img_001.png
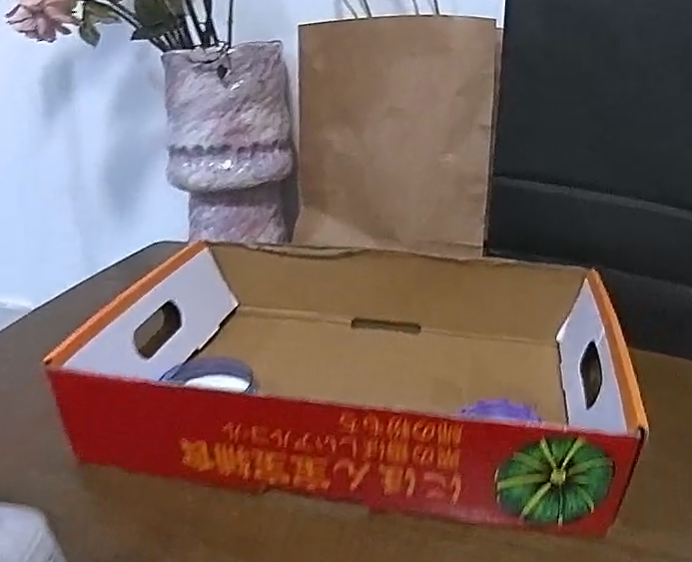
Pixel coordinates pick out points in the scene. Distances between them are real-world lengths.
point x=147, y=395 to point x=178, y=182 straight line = 338 mm
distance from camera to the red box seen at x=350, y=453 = 289 mm
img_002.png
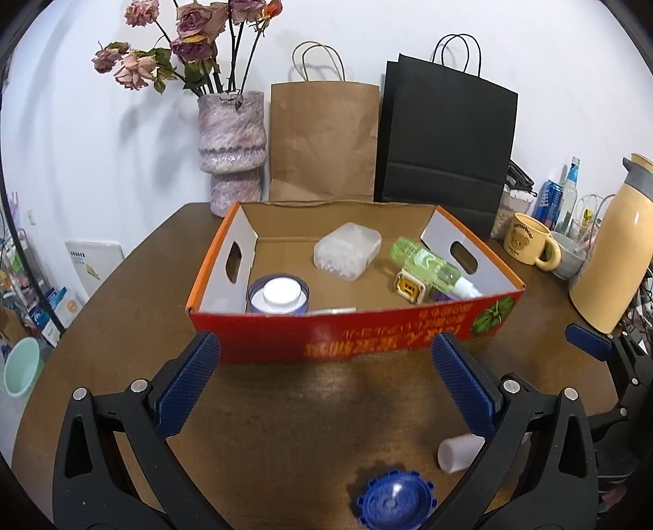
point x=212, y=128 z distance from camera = 344 mm
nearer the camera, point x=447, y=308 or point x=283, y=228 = point x=447, y=308
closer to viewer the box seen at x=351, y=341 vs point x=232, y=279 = the box seen at x=351, y=341
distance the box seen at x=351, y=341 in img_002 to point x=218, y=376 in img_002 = 121 mm
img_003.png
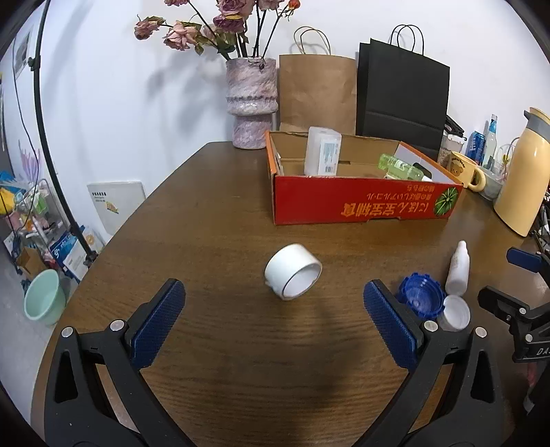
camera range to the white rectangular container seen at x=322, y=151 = 281 mm
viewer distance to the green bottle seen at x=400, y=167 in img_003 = 300 mm
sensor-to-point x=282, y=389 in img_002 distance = 186 mm
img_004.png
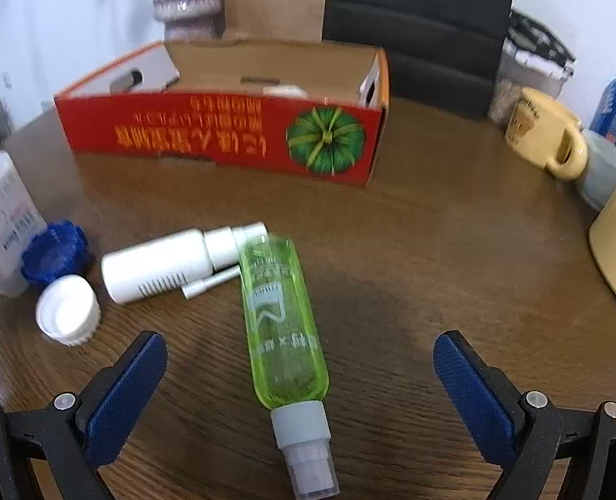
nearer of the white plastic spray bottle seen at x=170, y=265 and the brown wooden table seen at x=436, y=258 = the white plastic spray bottle
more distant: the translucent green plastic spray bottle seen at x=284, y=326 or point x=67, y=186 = point x=67, y=186
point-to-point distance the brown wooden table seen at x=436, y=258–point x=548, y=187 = 217 mm
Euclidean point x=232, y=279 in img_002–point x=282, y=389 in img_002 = 125 mm
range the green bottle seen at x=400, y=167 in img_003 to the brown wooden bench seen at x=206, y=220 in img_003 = 315 mm
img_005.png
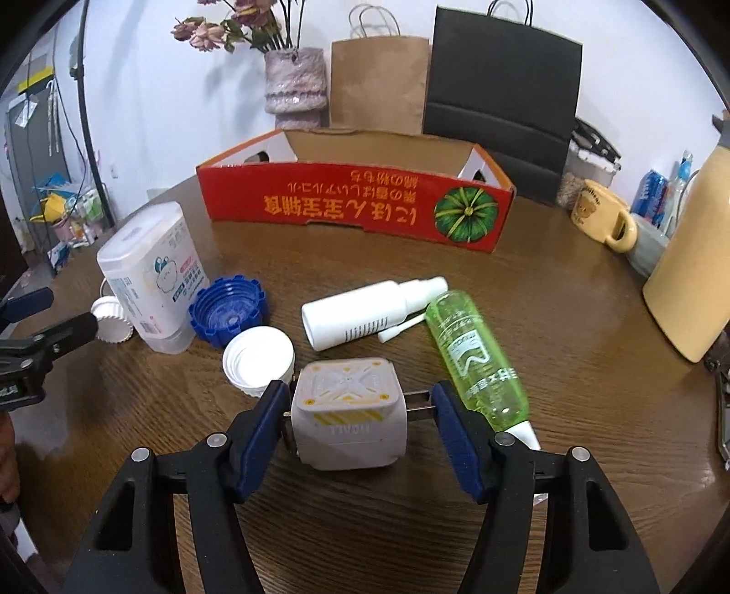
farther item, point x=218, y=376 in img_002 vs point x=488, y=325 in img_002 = point x=488, y=325 in img_002
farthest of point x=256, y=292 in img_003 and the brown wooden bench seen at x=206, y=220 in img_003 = the brown wooden bench seen at x=206, y=220 in img_003
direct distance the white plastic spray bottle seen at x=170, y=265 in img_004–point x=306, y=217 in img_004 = 100 mm
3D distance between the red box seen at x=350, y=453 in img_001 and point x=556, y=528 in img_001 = 113 mm
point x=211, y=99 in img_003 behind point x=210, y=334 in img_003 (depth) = 389 mm
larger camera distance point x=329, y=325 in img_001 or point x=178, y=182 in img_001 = point x=178, y=182 in img_001
